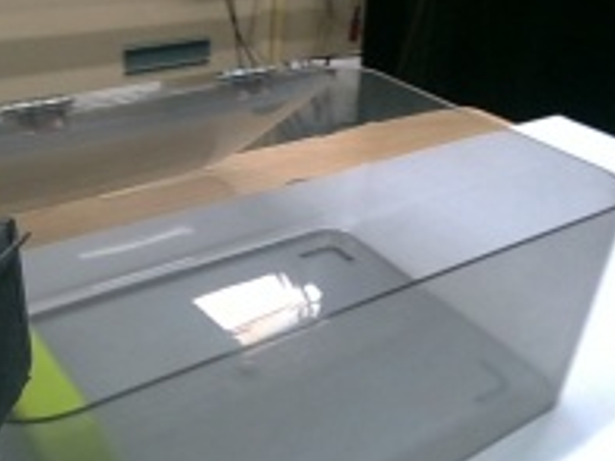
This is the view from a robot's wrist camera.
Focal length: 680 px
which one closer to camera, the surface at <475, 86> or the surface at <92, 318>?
surface at <92, 318>

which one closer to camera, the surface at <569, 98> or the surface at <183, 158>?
surface at <183, 158>

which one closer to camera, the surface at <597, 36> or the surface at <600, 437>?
surface at <600, 437>

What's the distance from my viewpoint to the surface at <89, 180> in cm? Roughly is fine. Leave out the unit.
30

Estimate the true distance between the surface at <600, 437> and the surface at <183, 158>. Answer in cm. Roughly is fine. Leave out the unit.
22

